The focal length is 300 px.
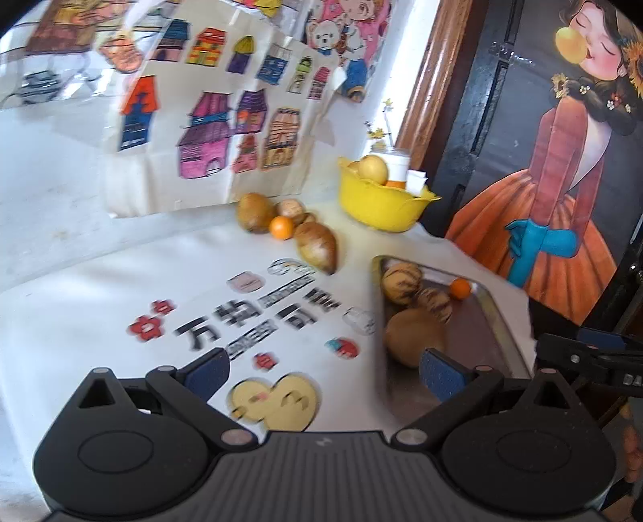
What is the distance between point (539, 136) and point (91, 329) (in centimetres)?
101.6

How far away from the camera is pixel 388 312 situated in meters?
0.343

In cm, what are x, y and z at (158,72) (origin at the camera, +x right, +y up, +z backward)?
(-16.7, 20.7, -21.2)

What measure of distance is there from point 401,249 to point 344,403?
1.192ft

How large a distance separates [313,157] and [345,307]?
331 millimetres

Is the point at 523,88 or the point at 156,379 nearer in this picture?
the point at 156,379

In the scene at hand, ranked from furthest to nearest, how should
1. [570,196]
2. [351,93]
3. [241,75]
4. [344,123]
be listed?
[570,196]
[344,123]
[351,93]
[241,75]

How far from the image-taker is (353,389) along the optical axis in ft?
0.766

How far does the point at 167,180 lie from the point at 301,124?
24.5cm

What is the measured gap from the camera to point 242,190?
410 millimetres

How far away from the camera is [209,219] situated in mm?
389

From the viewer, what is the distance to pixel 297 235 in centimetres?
37.6

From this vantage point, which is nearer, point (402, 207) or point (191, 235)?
point (191, 235)

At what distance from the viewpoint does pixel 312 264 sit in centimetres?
37.4

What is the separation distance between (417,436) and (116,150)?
33.3 cm

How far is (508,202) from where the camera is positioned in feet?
2.403

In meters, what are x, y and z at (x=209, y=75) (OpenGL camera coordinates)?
(-0.130, 0.229, -0.262)

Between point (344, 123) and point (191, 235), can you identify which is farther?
point (344, 123)

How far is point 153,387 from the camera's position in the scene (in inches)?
2.93

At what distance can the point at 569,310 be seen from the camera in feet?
2.393

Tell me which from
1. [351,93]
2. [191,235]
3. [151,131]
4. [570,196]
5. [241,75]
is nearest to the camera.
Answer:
[151,131]

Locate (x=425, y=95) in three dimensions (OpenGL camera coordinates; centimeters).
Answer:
(22.8, 40.8, -54.9)

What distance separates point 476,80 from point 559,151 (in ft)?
1.041
